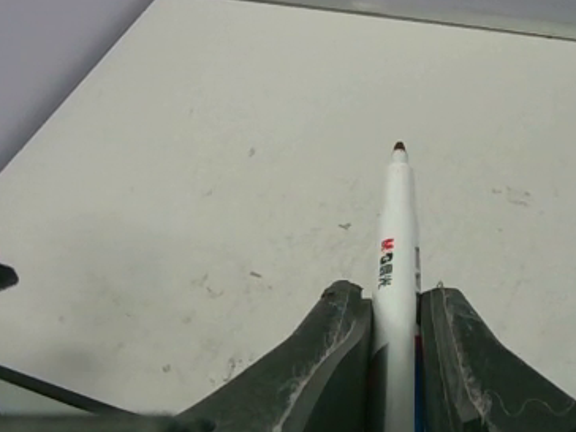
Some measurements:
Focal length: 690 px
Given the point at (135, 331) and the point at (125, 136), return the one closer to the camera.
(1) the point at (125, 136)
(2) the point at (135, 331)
(2)
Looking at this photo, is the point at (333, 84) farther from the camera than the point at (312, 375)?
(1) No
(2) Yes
(2)
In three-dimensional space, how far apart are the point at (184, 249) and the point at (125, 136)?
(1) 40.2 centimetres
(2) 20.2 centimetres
(2)
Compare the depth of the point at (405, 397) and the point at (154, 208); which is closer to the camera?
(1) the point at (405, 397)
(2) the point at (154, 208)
(1)
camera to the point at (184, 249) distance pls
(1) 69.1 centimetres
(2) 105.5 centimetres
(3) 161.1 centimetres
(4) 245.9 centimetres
(1)
